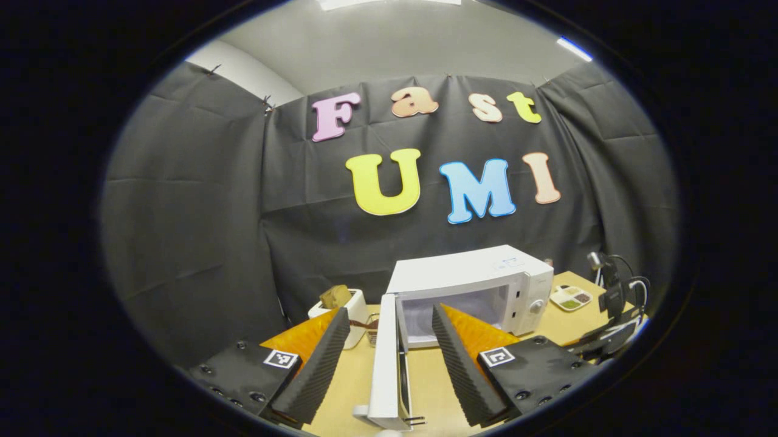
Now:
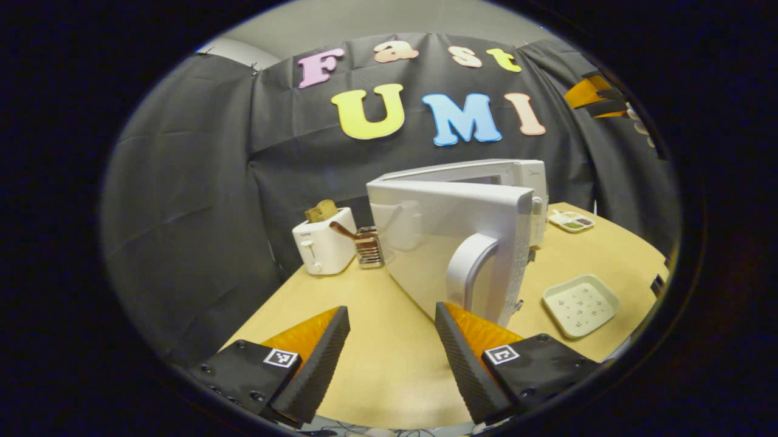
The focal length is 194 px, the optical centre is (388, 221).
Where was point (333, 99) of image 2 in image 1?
[347, 163]
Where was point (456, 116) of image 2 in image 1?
[472, 188]
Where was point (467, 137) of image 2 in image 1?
[481, 213]
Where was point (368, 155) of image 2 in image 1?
[381, 230]
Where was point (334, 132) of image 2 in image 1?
[348, 203]
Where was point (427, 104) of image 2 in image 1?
[444, 175]
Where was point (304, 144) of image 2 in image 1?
[317, 211]
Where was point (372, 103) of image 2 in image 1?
[387, 172]
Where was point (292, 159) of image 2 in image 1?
[304, 226]
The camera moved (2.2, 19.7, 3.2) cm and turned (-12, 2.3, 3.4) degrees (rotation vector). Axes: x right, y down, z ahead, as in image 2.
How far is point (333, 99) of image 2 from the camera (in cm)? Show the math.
Match in image 1: (347, 163)
Lens distortion: too large to triangulate
Depth by eye ≈ 74.1 cm
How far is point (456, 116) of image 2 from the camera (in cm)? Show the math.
Match in image 1: (472, 188)
Lens distortion: too large to triangulate
Depth by eye ≈ 75.1 cm
